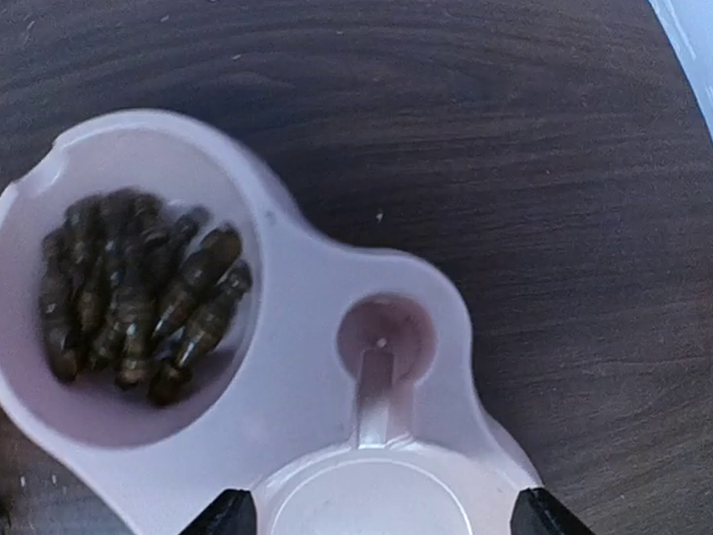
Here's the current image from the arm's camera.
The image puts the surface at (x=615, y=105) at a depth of 240 mm.
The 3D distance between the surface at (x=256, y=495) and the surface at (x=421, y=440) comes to 59 mm.
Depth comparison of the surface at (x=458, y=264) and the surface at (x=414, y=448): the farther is the surface at (x=458, y=264).
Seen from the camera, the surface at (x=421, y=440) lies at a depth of 142 mm.
